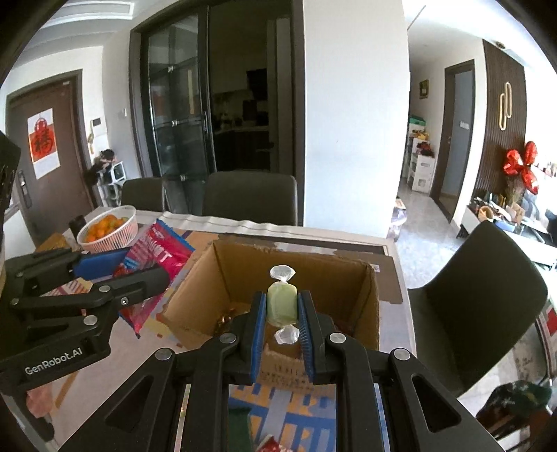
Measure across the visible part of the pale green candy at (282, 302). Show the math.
Physical size ≈ 2.7 cm
Opposite edges: (282, 281), (282, 327)
Size in the image = 327 - 281 = 46 px
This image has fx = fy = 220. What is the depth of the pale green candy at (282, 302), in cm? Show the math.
Distance from the camera = focal length · physical size / size in the image = 220 · 2.7 / 46 = 12.9 cm
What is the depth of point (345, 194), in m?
1.304
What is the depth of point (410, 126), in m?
2.852
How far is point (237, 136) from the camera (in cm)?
288.6
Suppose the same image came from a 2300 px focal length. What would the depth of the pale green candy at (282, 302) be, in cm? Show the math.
Distance from the camera = focal length · physical size / size in the image = 2300 · 2.7 / 46 = 135.0 cm
